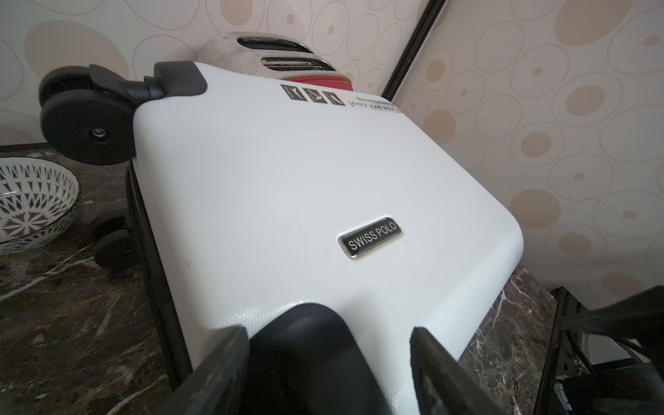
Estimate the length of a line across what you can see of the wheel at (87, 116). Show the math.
Actual size: about 5.0 cm
Edge pixels: (87, 163), (88, 89)
Size in the image = sqrt((88 - 87)^2 + (163 - 89)^2) = 74 px
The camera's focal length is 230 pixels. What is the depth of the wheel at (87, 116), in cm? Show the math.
Distance = focal length * actual size / size in the image = 230 * 5.0 / 74 = 15.5 cm
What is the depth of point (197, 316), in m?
0.094
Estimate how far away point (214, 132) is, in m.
0.158
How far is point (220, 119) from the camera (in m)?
0.169
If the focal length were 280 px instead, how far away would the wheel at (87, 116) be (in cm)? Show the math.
Distance = focal length * actual size / size in the image = 280 * 5.0 / 74 = 18.9 cm
